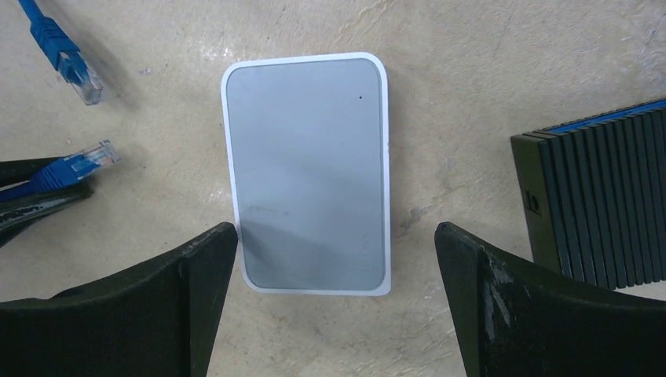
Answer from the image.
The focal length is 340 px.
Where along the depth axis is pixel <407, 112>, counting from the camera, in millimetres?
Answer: 155 millimetres
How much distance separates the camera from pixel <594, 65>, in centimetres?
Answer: 14.1 centimetres
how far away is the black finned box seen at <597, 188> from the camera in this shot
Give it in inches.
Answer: 4.9 inches
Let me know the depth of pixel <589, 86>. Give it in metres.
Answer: 0.143 metres
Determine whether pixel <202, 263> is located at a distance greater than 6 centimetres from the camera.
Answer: Yes
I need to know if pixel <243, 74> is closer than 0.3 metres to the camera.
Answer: Yes
